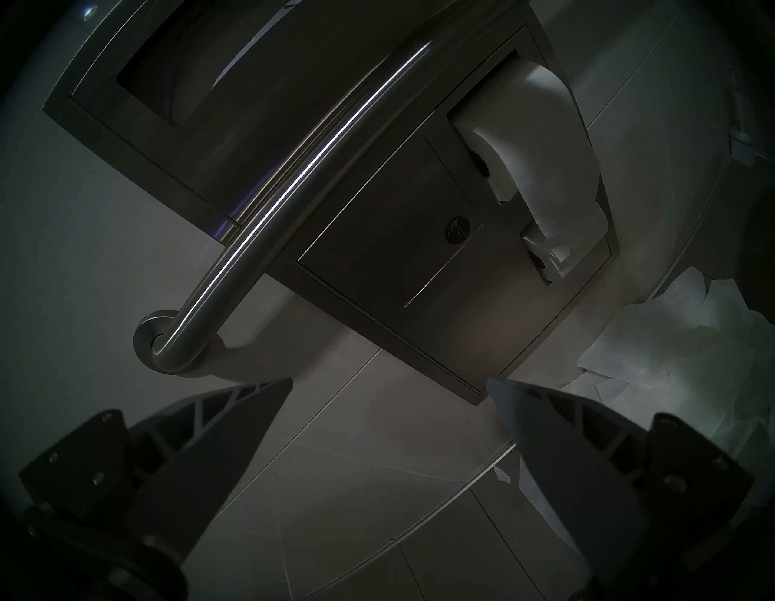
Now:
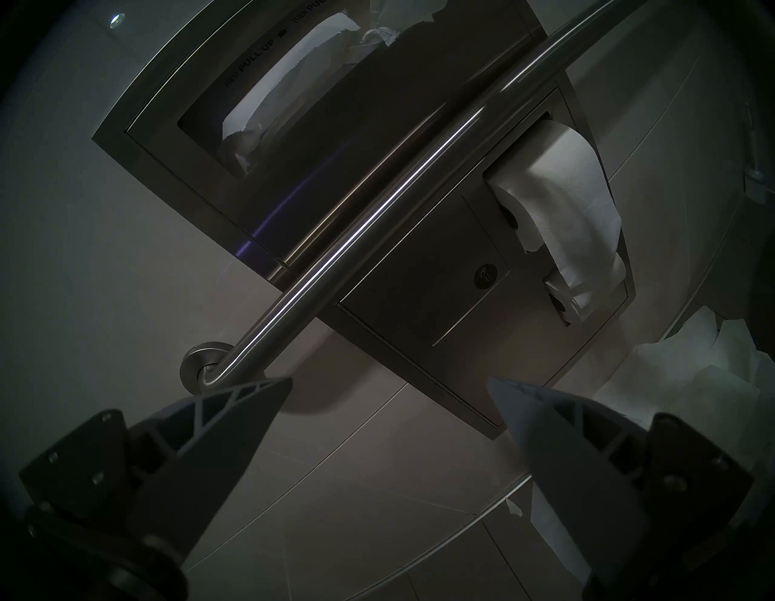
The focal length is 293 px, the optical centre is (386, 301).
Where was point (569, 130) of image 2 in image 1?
[540, 67]
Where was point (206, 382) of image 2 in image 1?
[155, 352]
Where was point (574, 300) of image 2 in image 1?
[553, 253]
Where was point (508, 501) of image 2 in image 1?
[495, 468]
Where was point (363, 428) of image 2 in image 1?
[338, 397]
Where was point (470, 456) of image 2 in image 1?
[454, 423]
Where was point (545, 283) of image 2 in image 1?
[522, 237]
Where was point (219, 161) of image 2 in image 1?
[157, 113]
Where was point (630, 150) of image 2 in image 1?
[608, 98]
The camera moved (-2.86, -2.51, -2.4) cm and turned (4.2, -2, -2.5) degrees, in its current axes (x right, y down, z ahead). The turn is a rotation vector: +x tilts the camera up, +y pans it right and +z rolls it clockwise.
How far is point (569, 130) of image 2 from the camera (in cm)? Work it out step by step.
Same point in image 1: (540, 67)
Lens distortion: too large to triangulate
Estimated depth ≈ 31.2 cm
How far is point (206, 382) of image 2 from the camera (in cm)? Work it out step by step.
Same point in image 1: (155, 352)
Lens distortion: too large to triangulate
Estimated depth ≈ 28.3 cm
